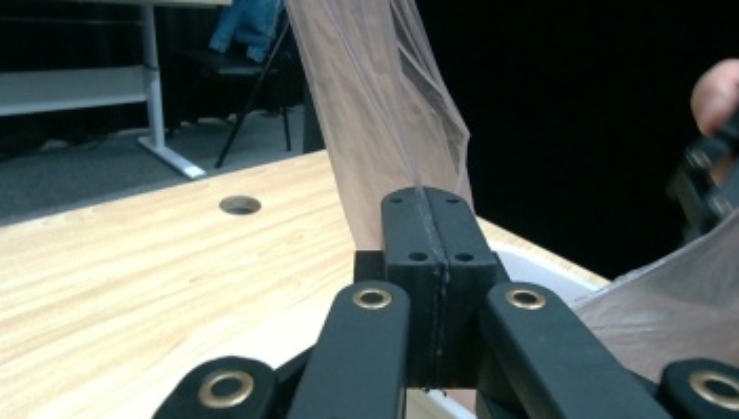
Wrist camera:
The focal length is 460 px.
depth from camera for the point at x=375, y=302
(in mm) 77 mm
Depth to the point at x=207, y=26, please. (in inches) 91.0 in
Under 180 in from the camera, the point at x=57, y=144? yes
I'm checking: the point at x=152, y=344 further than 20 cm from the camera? yes
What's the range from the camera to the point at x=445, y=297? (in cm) 8.5 cm
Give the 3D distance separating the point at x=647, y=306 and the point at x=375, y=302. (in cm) 12.4 cm
